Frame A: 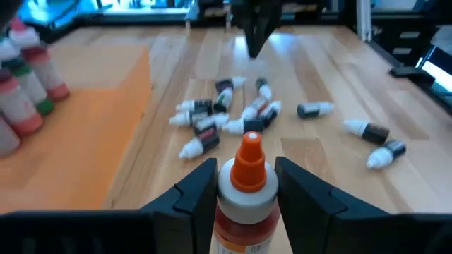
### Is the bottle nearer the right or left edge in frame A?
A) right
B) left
A

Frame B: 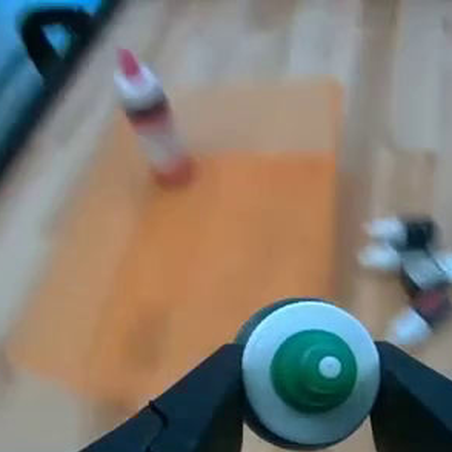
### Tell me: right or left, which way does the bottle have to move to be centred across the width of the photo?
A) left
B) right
B

